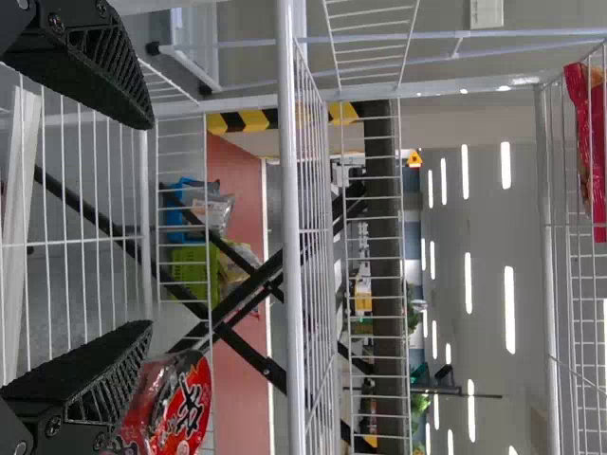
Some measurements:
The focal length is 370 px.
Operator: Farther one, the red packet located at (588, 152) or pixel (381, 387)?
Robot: Pixel (381, 387) is farther.
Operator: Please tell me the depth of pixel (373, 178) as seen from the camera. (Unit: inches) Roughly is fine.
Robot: That's 19 in.
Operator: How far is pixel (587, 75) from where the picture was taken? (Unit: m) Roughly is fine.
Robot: 0.34 m.
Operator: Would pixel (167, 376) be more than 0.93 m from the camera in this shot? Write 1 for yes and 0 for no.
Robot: 0
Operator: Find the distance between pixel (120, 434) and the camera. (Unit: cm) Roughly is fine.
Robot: Roughly 37 cm from the viewpoint.
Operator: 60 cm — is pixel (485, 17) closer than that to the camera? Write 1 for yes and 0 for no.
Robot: 0
